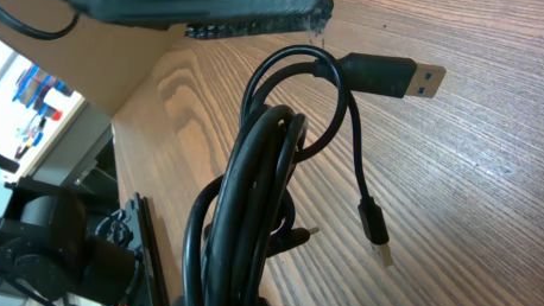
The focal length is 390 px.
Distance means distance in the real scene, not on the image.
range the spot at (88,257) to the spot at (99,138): 190.5 cm
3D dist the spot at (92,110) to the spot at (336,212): 193.7 cm
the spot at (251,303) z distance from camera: 8.1 cm
